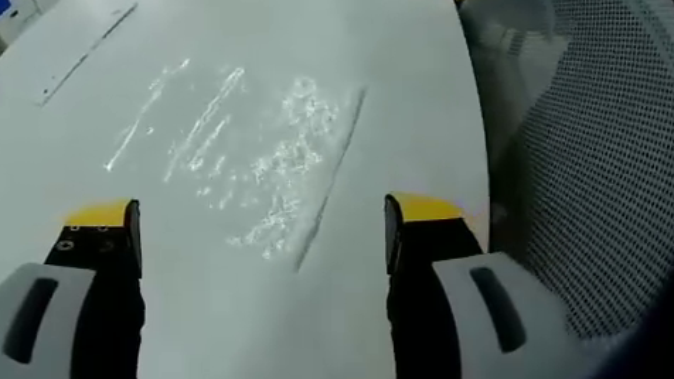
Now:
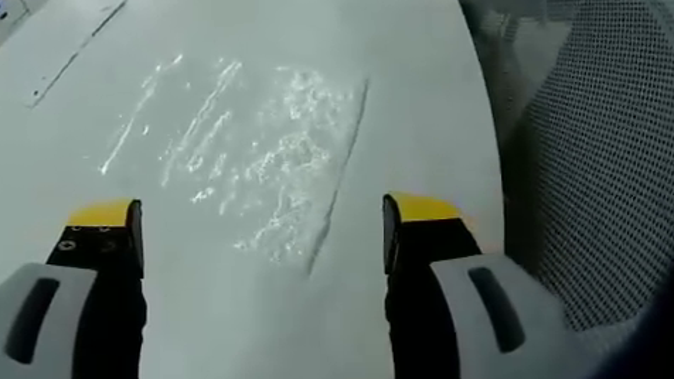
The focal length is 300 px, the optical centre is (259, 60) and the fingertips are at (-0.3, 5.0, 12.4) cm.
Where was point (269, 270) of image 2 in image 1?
[267, 268]
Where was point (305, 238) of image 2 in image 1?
[295, 236]
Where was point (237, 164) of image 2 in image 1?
[235, 165]
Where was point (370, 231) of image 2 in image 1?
[371, 231]
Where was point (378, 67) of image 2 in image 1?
[377, 77]
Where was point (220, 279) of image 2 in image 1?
[214, 272]
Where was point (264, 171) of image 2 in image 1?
[261, 172]
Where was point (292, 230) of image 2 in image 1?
[283, 229]
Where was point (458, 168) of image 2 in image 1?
[448, 175]
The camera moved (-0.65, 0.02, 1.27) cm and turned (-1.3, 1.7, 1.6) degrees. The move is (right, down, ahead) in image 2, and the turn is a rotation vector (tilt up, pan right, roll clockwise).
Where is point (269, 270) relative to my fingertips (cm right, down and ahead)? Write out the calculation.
Same point in image 1: (267, 268)
Lens distortion: too large to triangulate
Depth by eye: about 15.6 cm
Right of the camera: about 0.6 cm
Down from the camera: about 13.4 cm
From the fingertips = (right, down, depth) - fingertips = (0.6, 13.4, 15.6) - (-0.3, 5.0, 12.4) = (0.9, 8.4, 3.2) cm
Between the fingers? no
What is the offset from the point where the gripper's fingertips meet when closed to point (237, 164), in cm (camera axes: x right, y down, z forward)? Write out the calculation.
Same point in image 1: (235, 165)
Lens distortion: small
Without the rotation = (235, 165) rotated by (1.3, -1.7, -1.6) degrees = (229, 158)
Shift in x = 229 - 237 = -8 px, too small to triangulate
Depth by eye: about 22.5 cm
Right of the camera: about -1.8 cm
Down from the camera: about 8.2 cm
From the fingertips = (right, down, depth) - fingertips = (-1.8, 8.2, 22.5) - (-0.3, 5.0, 12.4) = (-1.5, 3.2, 10.1) cm
Between the fingers? no
